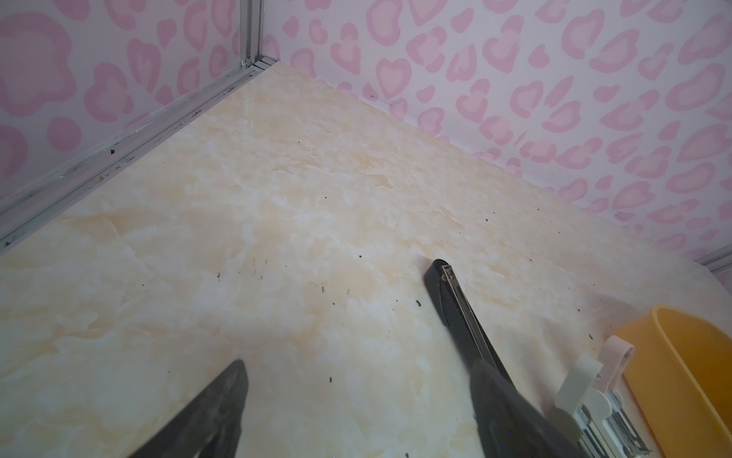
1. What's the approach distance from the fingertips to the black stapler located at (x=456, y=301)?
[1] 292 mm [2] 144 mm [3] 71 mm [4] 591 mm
2
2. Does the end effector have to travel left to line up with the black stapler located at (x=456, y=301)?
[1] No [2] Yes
1
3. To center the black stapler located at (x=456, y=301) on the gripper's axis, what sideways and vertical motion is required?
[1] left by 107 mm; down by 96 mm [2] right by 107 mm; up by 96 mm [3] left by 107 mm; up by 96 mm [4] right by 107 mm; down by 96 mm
4
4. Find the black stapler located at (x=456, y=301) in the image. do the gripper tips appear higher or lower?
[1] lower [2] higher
1
